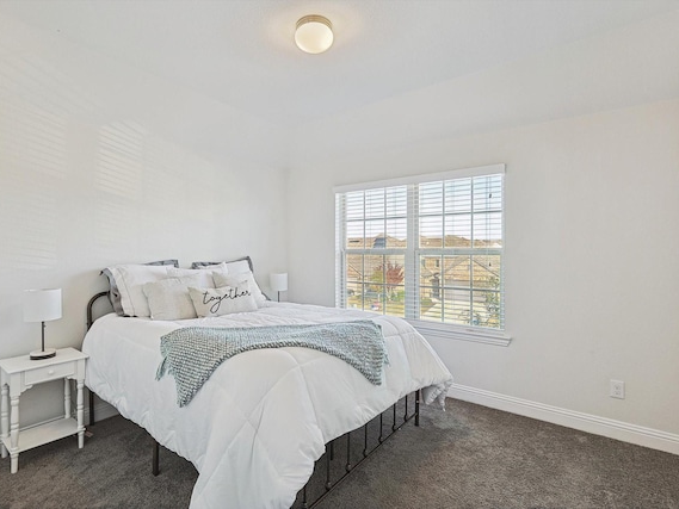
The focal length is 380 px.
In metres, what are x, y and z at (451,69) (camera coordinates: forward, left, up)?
(2.82, -0.82, 1.35)

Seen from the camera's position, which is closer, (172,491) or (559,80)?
(172,491)

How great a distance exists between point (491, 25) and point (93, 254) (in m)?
3.14

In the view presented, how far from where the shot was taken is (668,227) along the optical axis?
2.58 metres

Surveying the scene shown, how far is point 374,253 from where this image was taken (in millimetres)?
4044

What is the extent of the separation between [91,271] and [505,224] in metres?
3.30

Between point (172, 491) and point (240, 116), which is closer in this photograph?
point (172, 491)

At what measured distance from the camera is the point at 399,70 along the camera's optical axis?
2852 millimetres

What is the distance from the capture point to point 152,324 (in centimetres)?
241

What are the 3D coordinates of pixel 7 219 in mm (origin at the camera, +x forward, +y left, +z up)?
(2383, 2143, 223)

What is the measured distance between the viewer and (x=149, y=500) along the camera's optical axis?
1914 millimetres

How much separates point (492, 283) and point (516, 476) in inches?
60.1

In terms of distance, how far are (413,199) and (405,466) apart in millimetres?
2332

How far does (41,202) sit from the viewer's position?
254 cm

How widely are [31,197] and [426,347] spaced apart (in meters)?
2.87

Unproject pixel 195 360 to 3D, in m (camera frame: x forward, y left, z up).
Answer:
(1.81, 0.70, -0.51)

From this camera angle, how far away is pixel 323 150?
4.16 metres

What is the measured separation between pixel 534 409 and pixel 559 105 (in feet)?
7.57

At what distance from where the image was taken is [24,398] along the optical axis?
2.46 meters

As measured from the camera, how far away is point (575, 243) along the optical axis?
2.90 metres

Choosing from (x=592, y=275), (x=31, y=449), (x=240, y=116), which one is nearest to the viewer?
(x=31, y=449)

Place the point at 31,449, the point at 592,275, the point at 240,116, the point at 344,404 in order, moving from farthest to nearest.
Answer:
the point at 240,116
the point at 592,275
the point at 31,449
the point at 344,404

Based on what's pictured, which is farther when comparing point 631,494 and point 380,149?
point 380,149
